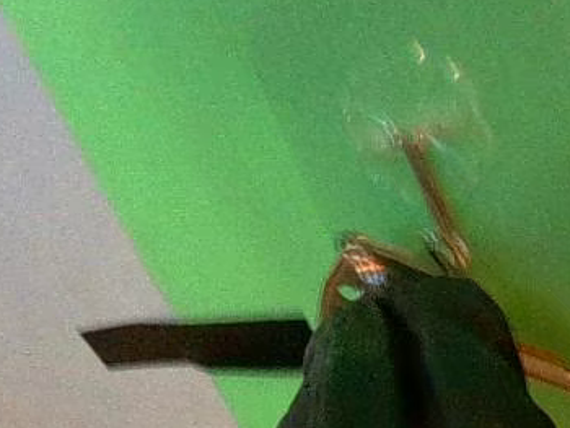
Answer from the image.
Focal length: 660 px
Prompt: For my depth test, please say which of point column 559, row 134 and point column 261, row 109 is the farther object.
Response: point column 261, row 109

Prompt: Depth comparison between point column 285, row 121 and point column 486, row 155: which is farther?
Response: point column 285, row 121

Prompt: what depth is point column 111, row 69 at
Answer in inches.
Response: 5.4

Prompt: Need the closer of point column 489, row 358 and point column 111, row 23 to the camera.
Response: point column 489, row 358

Prompt: What's the length of the vector from point column 111, row 23 to point column 285, row 121? Answer in inches.
Response: 1.7

Prompt: Let me check the distance from point column 261, row 109 to point column 486, row 155. Answer in inches.
Response: 1.6

